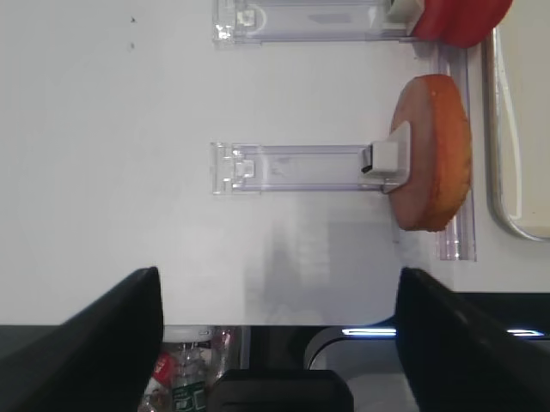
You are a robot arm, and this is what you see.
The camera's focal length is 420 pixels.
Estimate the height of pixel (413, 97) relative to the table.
66 mm

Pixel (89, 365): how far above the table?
231 mm

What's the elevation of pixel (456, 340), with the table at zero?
221 mm

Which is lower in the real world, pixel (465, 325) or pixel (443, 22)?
Pixel (443, 22)

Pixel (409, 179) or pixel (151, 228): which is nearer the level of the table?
Pixel (151, 228)

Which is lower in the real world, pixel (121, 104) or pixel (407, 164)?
Pixel (121, 104)

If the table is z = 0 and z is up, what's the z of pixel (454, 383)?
221 mm

